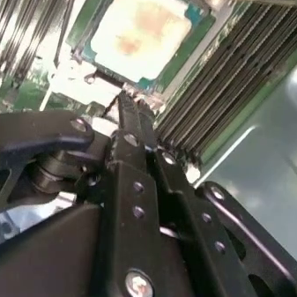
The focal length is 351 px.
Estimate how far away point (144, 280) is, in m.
0.064
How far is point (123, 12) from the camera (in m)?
0.178
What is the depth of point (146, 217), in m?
0.083
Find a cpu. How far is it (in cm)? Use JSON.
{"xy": [139, 32], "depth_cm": 18.3}
